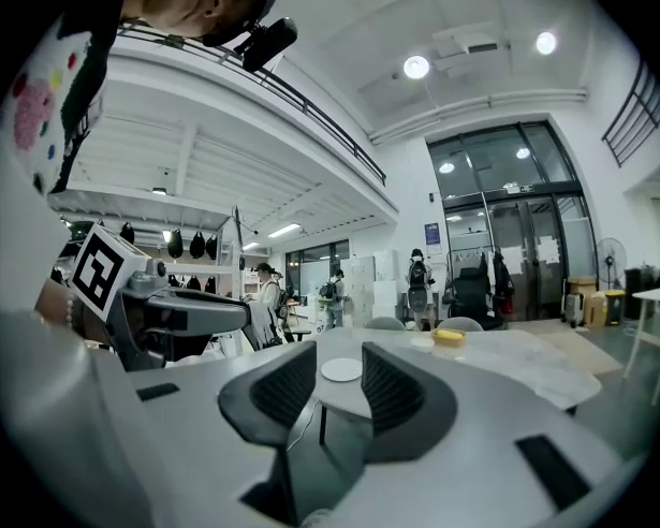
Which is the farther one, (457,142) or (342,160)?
(457,142)

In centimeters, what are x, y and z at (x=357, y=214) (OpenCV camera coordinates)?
(66.4, -119.7, 372.4)

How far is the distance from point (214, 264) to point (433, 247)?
359.6cm

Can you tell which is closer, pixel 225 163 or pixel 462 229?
pixel 225 163

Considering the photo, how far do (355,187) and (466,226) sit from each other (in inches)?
97.15

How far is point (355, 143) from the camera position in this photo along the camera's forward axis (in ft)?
8.741

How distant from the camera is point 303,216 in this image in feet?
12.273

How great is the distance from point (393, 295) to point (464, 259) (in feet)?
5.089

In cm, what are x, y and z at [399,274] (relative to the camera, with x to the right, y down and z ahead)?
(151.6, 22.4, 332.7)

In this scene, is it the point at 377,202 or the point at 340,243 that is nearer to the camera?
the point at 377,202

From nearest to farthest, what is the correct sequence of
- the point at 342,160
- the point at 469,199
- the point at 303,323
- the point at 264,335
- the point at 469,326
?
the point at 469,326 → the point at 264,335 → the point at 342,160 → the point at 469,199 → the point at 303,323

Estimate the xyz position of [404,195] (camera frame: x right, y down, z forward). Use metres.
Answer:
(1.712, -1.587, 3.372)

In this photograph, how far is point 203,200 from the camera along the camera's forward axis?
8.160 ft

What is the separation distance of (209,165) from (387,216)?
3.202 metres

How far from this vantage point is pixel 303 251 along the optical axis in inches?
222.19

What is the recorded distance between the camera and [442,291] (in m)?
2.729

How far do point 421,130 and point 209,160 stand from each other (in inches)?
180.01

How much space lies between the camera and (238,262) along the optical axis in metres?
1.066

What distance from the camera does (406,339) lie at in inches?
29.41

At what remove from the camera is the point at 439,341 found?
616 millimetres

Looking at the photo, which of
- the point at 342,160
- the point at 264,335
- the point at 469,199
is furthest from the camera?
the point at 469,199

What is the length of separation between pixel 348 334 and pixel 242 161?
2.314 m

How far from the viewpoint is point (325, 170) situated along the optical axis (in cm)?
179.3
